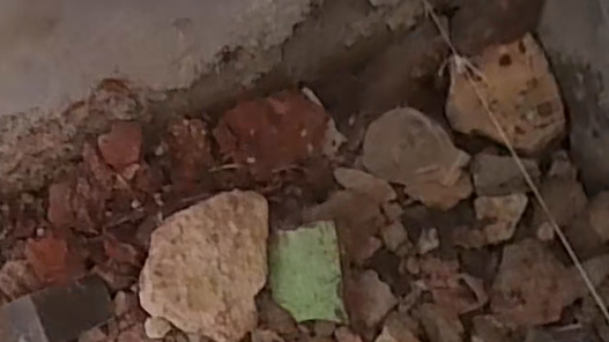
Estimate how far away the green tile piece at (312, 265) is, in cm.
57.1
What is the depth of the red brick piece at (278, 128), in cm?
62.0
